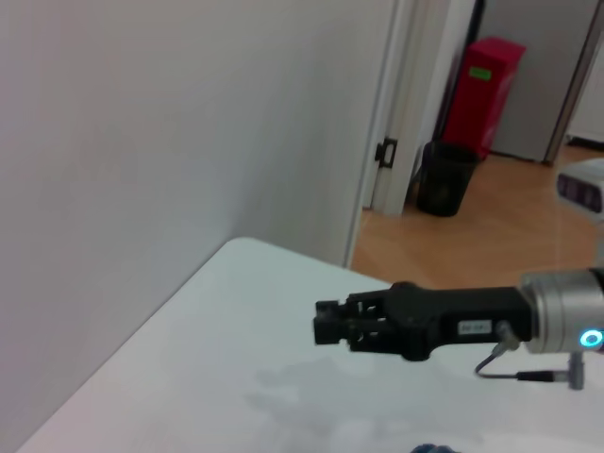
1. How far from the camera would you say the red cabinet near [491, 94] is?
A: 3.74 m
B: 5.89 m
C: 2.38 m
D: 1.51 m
C
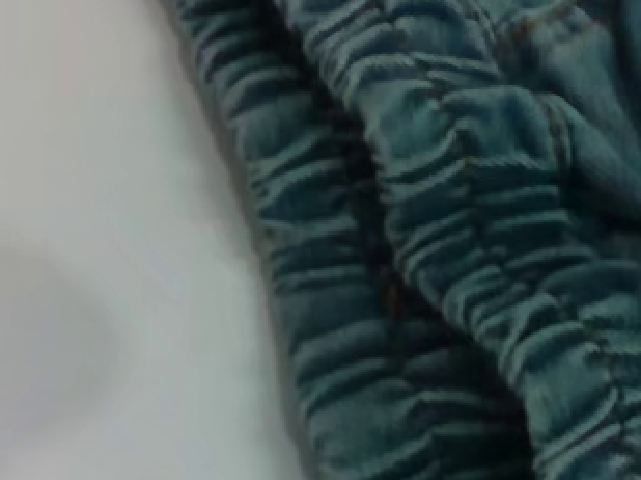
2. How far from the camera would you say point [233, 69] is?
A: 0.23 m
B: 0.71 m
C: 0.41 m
A
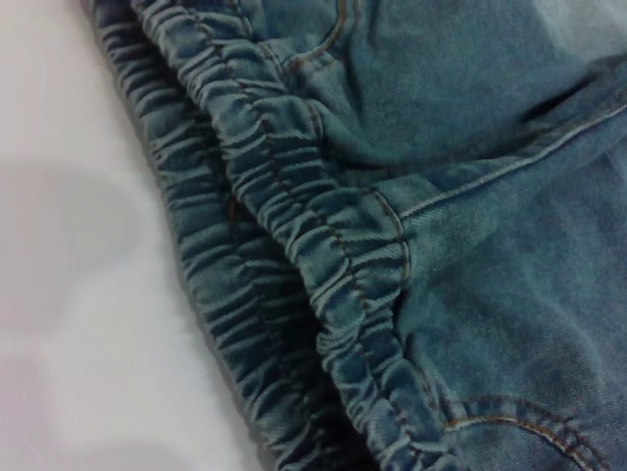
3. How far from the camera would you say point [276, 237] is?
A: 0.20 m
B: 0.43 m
A
